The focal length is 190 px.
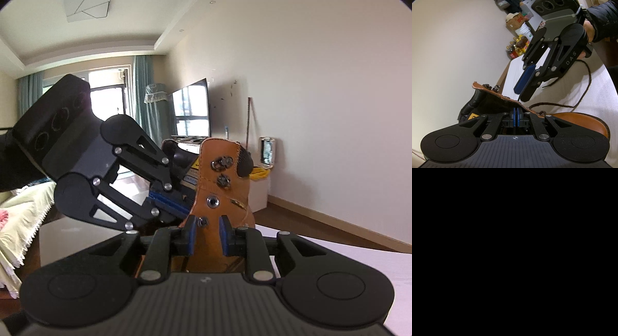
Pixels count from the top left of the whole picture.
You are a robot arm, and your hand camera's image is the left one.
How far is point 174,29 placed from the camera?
7.564 feet

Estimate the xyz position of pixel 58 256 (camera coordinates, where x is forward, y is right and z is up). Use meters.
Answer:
(0.269, -0.295, -0.161)

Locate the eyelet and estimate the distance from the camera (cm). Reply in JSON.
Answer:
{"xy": [204, 221], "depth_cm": 17.3}

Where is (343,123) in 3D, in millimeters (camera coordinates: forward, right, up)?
(1078, 972, 365)

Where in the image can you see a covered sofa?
(18,227)

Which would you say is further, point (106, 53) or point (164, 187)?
point (106, 53)

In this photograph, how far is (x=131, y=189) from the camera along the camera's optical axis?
281.3 cm

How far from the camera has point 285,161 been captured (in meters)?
1.635

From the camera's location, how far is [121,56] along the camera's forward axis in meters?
2.988

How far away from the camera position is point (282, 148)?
1.635 m

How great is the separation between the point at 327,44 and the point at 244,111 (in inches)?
44.73

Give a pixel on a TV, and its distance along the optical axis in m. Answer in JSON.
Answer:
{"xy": [190, 111], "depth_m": 2.700}

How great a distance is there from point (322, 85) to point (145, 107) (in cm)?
318.6

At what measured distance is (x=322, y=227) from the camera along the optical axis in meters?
1.334

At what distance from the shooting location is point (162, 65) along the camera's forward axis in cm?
344.7

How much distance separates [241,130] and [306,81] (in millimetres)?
939

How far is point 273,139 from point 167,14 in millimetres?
2565

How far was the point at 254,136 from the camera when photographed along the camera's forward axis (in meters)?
1.905

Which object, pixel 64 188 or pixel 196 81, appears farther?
pixel 196 81

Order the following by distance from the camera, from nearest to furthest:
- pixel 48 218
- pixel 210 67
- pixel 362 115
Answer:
pixel 362 115, pixel 48 218, pixel 210 67
